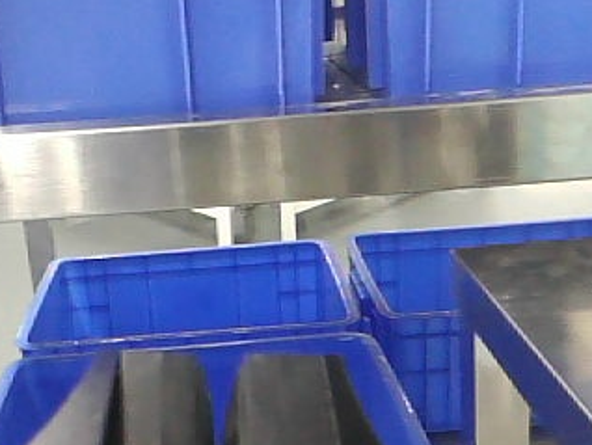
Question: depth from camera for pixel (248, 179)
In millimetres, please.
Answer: 606 mm

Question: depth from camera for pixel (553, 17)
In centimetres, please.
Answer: 67.8 cm

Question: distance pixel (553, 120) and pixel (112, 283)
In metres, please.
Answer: 0.856 m

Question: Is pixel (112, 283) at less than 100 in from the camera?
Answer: Yes

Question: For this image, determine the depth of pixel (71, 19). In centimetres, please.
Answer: 61.1 cm

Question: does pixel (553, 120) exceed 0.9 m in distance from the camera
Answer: No

